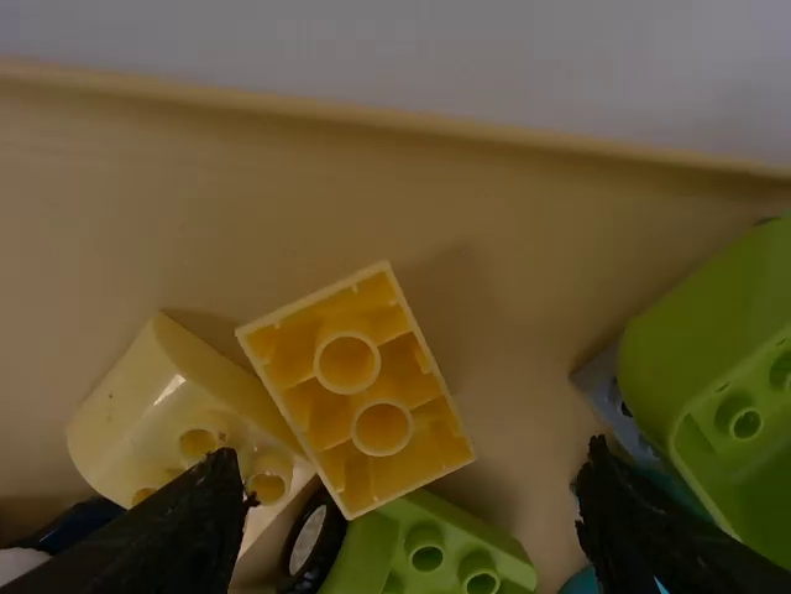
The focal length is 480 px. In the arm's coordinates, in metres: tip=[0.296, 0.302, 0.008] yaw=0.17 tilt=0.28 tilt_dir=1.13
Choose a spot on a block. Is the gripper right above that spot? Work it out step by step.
Block: pixel (341, 358)
Spot straight below the gripper: (401, 453)
Error right in the image ≈ -0.012 m
Error up in the image ≈ 0.020 m
Image right, in the arm's axes = (cos(yaw), sin(yaw)) = (cos(0.17), sin(0.17)) = (0.986, 0.169)
Image up, in the arm's axes = (-sin(yaw), cos(yaw)) = (-0.169, 0.986)
Move = error right × image right + error up × image up = -0.012 × (0.986, 0.169) + 0.020 × (-0.169, 0.986) = (-0.015, 0.018) m
Target = tip + move = (0.296, 0.302) + (-0.015, 0.018) = (0.281, 0.320) m
Length of the move = √((-0.015)² + 0.018²) = 0.023 m
Lined up (within 0.02 m)? 0.023 ≥ 0.02, so no
